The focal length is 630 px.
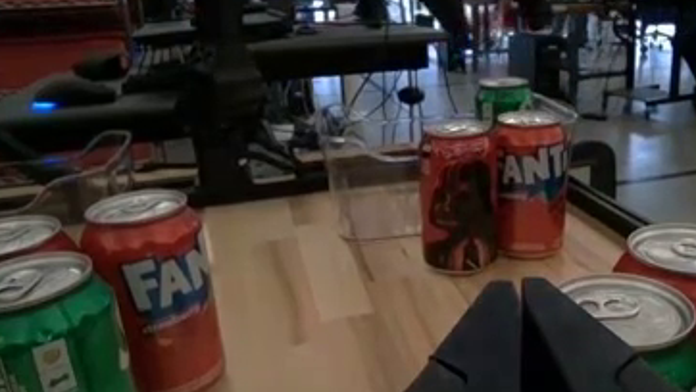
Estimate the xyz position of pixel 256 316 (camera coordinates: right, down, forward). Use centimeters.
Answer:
(-6.8, 9.2, 49.6)

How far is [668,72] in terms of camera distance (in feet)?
15.05

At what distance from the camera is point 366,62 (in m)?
1.12

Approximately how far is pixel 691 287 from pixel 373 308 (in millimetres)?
280

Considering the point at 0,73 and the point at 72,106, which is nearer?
the point at 72,106

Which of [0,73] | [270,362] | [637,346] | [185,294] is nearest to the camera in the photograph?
[637,346]

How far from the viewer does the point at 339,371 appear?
1.354ft

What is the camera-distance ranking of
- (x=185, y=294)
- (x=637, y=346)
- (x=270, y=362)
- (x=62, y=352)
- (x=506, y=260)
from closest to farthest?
(x=637, y=346) → (x=62, y=352) → (x=185, y=294) → (x=270, y=362) → (x=506, y=260)

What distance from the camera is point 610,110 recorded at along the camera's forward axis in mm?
4738

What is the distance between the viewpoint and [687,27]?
13.386 ft

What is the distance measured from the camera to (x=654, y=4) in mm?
3973

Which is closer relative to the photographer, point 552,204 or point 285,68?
point 552,204

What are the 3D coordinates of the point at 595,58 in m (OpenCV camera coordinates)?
(2.026, -1.132, 4.912)

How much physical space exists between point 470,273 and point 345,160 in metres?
0.17

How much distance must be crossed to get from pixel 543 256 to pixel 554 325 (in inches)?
18.91

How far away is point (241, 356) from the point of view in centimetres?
44.5

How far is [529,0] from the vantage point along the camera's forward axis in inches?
19.11

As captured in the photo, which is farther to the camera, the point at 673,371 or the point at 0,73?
the point at 0,73

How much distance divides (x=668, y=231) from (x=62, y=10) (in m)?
2.68

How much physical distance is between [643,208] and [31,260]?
9.834ft

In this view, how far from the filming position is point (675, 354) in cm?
20.2

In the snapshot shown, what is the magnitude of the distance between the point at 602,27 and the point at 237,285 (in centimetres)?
499.4

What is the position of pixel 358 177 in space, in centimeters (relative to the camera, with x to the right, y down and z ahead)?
(1.2, -1.7, 61.1)
